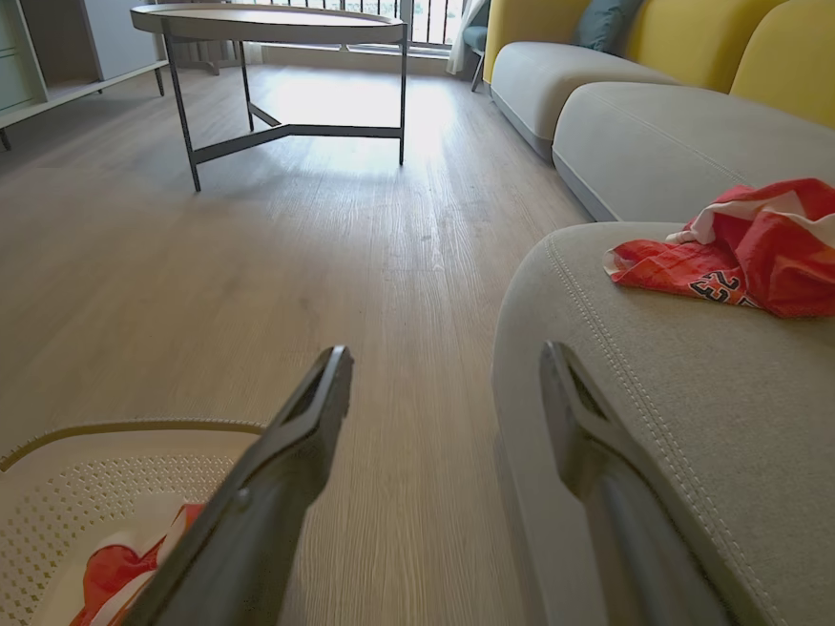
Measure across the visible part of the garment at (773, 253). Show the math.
Real span ≈ 10.6 cm
Edges: (763, 308), (788, 180)
Span in pixels = √((788 - 763)² + (308 - 180)²) = 130 px
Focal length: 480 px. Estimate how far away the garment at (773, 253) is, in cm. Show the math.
Distance from the camera = focal length × real span / span in pixels = 480 × 10.6 / 130 = 39.1 cm
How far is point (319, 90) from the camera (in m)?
2.834
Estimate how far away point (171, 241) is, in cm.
116.5
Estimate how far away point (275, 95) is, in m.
2.617
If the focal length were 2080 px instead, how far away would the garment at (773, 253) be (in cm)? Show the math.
Distance from the camera = focal length × real span / span in pixels = 2080 × 10.6 / 130 = 169.6 cm
